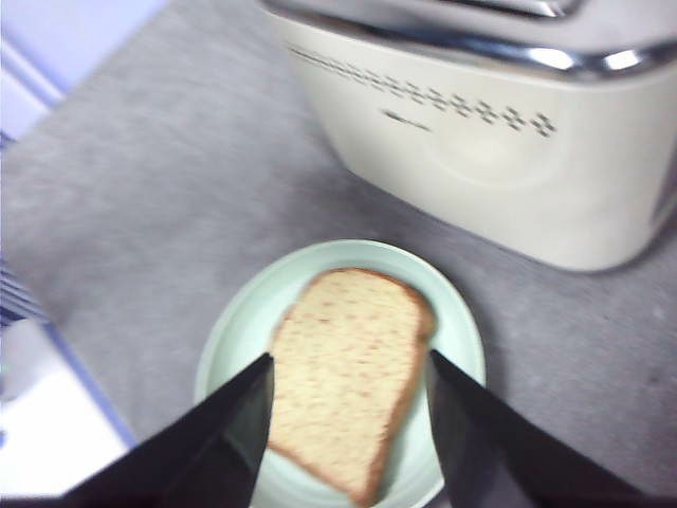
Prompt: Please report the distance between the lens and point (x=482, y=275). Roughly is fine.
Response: 34 centimetres.

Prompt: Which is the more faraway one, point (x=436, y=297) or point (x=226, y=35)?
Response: Point (x=226, y=35).

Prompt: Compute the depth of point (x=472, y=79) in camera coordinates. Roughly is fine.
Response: 21 centimetres.

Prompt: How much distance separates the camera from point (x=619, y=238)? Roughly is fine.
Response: 27 centimetres.

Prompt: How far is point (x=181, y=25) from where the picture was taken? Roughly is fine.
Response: 67 centimetres.

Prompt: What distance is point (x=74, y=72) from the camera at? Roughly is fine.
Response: 117 centimetres.

